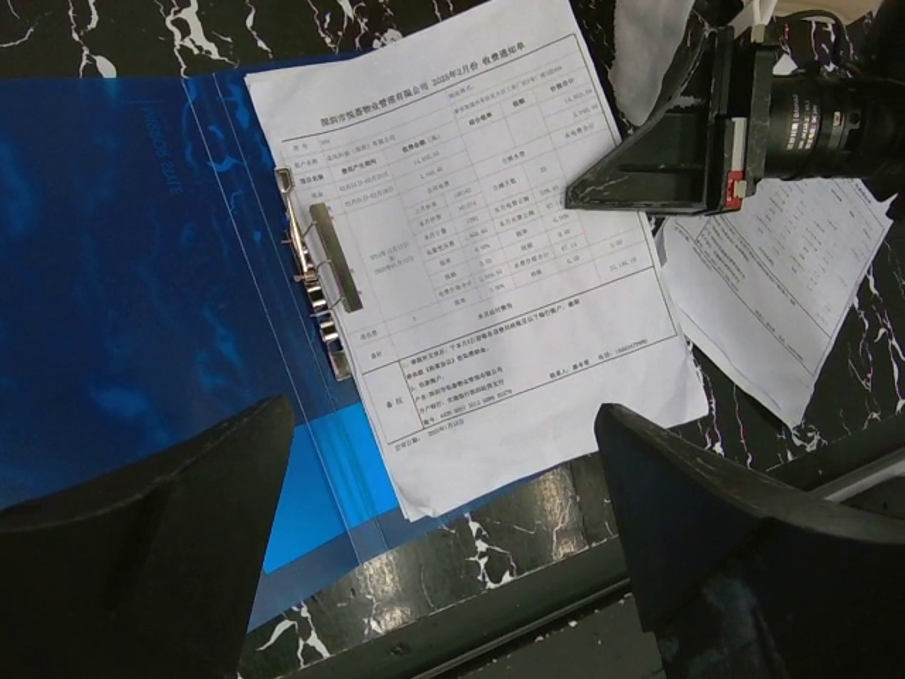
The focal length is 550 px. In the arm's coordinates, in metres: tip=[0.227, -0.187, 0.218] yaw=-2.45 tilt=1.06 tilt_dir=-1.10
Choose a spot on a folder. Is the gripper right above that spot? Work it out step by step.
Folder: pixel (159, 311)
Going straight down, the gripper lands at: (324, 421)
Offset right in the image ≈ -0.097 m
Offset up in the image ≈ 0.061 m
Image right, in the arm's axes = (cos(yaw), sin(yaw)) = (cos(-2.45), sin(-2.45)) = (-0.770, -0.638)
Image up, in the arm's axes = (-sin(yaw), cos(yaw)) = (0.638, -0.770)
Move = offset right · image right + offset up · image up = -0.097 · (-0.770, -0.638) + 0.061 · (0.638, -0.770) = (0.114, 0.015) m
New position = tip + move = (0.227, -0.187) + (0.114, 0.015) = (0.341, -0.172) m
Length of the move = √(0.114² + 0.015²) = 0.115 m
Lined up (within 0.02 m)? 0.115 ≥ 0.02, so no
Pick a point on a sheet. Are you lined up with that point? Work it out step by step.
Sheet: pixel (516, 311)
Going straight down, the gripper lands at: (324, 421)
Offset right in the image ≈ 0.131 m
Offset up in the image ≈ 0.080 m
Image right, in the arm's axes = (cos(yaw), sin(yaw)) = (cos(-2.45), sin(-2.45)) = (-0.770, -0.638)
Image up, in the arm's axes = (-sin(yaw), cos(yaw)) = (0.638, -0.770)
Move = offset right · image right + offset up · image up = 0.131 · (-0.770, -0.638) + 0.080 · (0.638, -0.770) = (-0.050, -0.145) m
New position = tip + move = (0.227, -0.187) + (-0.050, -0.145) = (0.177, -0.332) m
Length of the move = √((-0.050)² + (-0.145)²) = 0.153 m
Lined up (within 0.02 m)? 0.153 ≥ 0.02, so no
